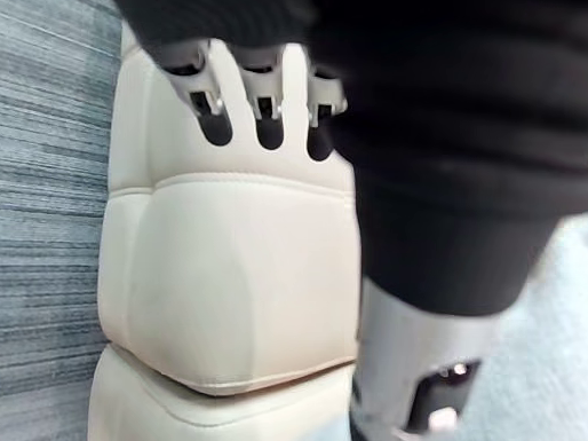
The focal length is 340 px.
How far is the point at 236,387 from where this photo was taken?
32.8cm

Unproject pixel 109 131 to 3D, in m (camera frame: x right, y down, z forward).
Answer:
(-0.256, -0.124, 0.500)

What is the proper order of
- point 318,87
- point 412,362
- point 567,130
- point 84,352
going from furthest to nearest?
point 84,352, point 318,87, point 412,362, point 567,130

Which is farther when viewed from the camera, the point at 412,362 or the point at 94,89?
the point at 94,89

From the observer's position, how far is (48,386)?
1.499ft

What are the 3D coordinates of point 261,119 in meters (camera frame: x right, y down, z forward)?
(-0.016, -0.049, 0.169)

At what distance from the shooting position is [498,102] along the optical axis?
0.045 meters

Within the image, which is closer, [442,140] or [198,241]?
[442,140]

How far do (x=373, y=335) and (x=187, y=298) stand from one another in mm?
299

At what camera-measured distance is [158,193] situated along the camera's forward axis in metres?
0.392

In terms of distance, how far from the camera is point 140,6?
0.227 ft

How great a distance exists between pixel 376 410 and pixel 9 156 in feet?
1.699

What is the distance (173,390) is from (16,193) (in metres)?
0.301

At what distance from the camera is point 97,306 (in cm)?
48.3

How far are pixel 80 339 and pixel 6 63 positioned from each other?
0.353m

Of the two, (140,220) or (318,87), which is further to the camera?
(140,220)

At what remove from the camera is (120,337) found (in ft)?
1.424

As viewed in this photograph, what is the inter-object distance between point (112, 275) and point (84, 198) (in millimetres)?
113

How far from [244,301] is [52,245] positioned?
0.289 metres

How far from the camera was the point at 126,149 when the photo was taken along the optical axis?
1.514 ft

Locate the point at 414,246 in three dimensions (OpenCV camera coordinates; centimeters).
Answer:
(2.1, 0.5, 5.9)

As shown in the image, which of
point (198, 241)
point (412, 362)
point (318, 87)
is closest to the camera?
point (412, 362)

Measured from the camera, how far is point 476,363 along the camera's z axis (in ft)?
0.210
